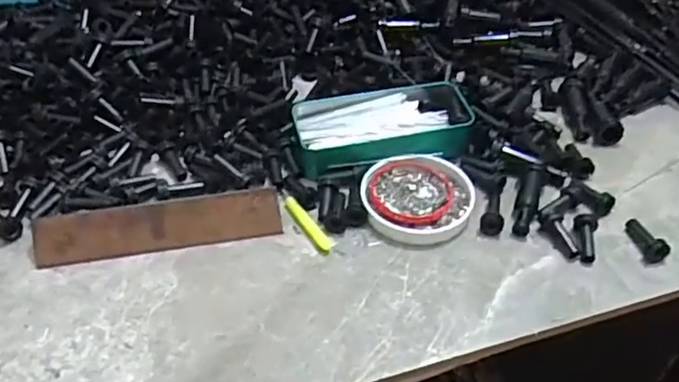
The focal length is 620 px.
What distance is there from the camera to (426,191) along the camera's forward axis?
20.47 inches

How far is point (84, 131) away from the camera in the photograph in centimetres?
56.3

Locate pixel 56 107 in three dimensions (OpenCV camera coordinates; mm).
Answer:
(-260, -76, 570)

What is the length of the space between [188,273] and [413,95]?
26.2 centimetres

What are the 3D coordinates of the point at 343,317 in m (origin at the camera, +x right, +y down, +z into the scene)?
(0.003, 0.088, 0.435)

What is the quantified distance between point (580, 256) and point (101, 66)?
18.44 inches

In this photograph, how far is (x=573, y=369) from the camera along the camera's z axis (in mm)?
1075

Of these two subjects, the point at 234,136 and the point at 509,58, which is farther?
the point at 509,58

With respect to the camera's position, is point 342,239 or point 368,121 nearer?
point 342,239

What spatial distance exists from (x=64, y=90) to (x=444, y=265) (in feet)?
1.256

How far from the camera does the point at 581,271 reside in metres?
0.467

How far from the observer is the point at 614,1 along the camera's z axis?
72.6 cm

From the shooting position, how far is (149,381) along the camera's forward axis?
0.399m

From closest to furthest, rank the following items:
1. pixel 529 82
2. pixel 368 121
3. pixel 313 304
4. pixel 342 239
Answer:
1. pixel 313 304
2. pixel 342 239
3. pixel 368 121
4. pixel 529 82

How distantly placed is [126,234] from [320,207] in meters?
0.151

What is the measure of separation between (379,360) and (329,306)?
0.181 feet

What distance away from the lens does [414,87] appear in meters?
0.581

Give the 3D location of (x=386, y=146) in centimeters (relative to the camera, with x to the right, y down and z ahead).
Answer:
(4.0, -3.9, 53.8)

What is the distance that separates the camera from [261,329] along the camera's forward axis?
429 millimetres

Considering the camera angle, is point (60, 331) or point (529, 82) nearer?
point (60, 331)

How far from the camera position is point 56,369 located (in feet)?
1.334

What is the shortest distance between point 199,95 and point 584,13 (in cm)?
44.7

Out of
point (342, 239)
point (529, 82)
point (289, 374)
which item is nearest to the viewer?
point (289, 374)
